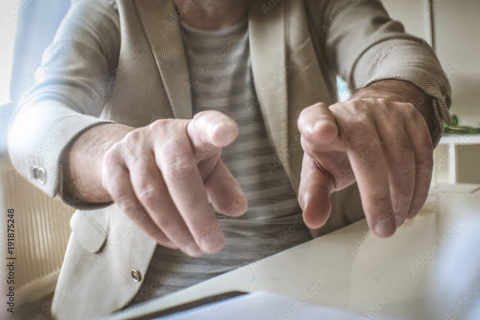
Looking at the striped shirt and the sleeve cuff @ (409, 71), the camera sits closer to the sleeve cuff.
